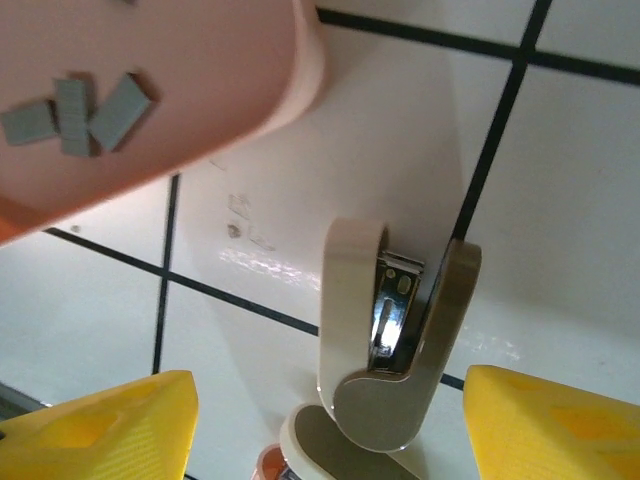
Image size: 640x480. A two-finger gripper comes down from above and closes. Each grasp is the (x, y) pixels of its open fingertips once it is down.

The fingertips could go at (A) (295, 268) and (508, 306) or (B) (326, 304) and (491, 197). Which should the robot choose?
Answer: A

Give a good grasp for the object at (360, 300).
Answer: [[298, 296], [483, 344]]

